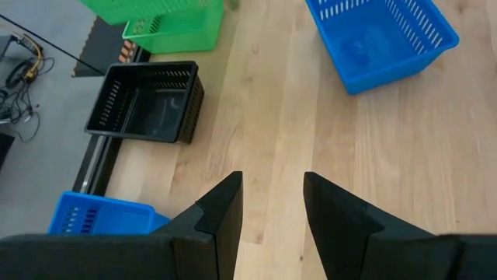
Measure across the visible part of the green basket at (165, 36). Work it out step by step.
Physical size ≈ 15.7 cm
Opposite edges: (124, 31), (220, 24)
Apparent size = sqrt((220 - 124)^2 + (31 - 24)^2) = 96 px
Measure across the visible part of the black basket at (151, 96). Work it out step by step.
Physical size ≈ 15.0 cm
Opposite edges: (100, 93), (201, 104)
Apparent size = sqrt((201 - 100)^2 + (104 - 93)^2) = 102 px
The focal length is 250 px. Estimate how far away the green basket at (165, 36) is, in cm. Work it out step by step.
Distance = focal length * physical size / apparent size = 250 * 15.7 / 96 = 40.9 cm
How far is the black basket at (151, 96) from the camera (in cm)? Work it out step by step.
Distance = focal length * physical size / apparent size = 250 * 15.0 / 102 = 36.8 cm
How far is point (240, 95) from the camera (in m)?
0.364
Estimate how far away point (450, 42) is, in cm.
24.5
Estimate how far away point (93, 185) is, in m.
0.368
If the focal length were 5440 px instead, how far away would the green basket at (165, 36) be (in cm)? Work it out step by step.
Distance = focal length * physical size / apparent size = 5440 * 15.7 / 96 = 889.7 cm
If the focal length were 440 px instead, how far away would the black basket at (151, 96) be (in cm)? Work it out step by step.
Distance = focal length * physical size / apparent size = 440 * 15.0 / 102 = 64.7 cm
